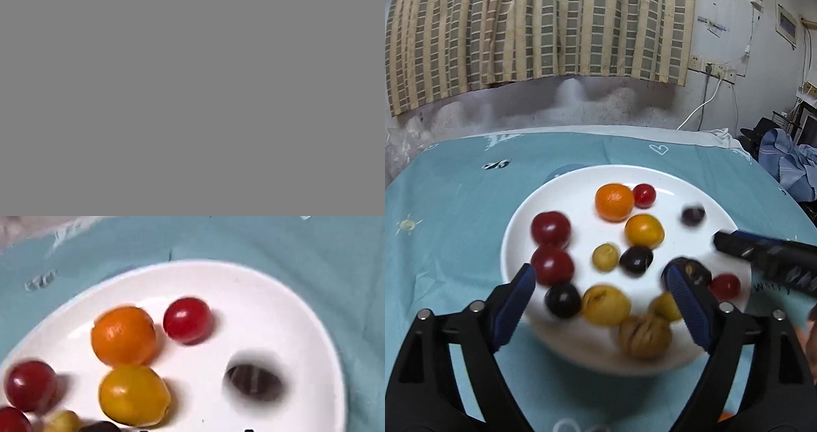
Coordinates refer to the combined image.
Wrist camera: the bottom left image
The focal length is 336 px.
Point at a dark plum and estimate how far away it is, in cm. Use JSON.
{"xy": [254, 382], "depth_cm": 17.9}
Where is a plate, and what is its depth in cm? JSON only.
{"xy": [312, 338], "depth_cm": 17.2}
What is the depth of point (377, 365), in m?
0.17
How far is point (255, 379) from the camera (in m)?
0.18
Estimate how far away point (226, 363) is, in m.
0.21
